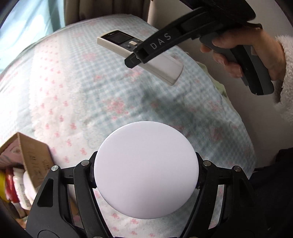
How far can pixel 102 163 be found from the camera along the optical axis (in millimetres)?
70

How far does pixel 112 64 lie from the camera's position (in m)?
0.308

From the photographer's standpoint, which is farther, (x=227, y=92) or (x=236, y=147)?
(x=227, y=92)

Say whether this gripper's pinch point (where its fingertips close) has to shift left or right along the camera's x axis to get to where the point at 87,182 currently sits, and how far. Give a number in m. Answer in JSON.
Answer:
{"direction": "left", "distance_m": 0.039}

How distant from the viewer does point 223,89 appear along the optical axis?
378 mm

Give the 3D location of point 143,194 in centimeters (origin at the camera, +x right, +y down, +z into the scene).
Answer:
(-0.2, 5.4, 6.1)

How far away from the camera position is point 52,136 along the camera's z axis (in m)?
0.190

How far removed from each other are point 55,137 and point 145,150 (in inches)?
9.39

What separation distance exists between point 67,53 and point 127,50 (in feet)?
1.024

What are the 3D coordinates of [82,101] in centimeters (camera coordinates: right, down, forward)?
(-15.6, -2.9, 24.2)

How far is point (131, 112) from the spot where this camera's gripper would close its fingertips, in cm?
13.5

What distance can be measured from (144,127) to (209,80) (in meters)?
0.379

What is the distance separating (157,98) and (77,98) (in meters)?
0.205

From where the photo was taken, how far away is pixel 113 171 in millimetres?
68

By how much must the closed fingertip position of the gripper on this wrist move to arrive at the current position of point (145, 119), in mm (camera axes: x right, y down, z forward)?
(-1, -21, 125)

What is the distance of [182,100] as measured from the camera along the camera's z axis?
0.983 feet

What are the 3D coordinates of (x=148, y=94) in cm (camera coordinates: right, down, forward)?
(0.5, -4.7, 28.4)

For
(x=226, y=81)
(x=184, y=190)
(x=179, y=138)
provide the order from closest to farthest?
(x=184, y=190)
(x=179, y=138)
(x=226, y=81)

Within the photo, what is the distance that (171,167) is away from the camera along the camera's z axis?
72 mm

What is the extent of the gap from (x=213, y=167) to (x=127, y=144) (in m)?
0.069

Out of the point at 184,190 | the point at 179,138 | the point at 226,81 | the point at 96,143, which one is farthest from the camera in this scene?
the point at 226,81

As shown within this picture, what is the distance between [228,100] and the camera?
1.189 feet

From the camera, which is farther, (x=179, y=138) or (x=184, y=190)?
(x=179, y=138)

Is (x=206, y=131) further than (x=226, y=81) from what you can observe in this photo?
No

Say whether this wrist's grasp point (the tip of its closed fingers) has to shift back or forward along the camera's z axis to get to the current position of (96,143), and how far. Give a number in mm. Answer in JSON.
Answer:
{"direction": "forward", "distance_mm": 82}

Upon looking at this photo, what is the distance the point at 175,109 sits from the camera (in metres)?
0.283

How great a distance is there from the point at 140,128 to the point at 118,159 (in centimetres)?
2.9
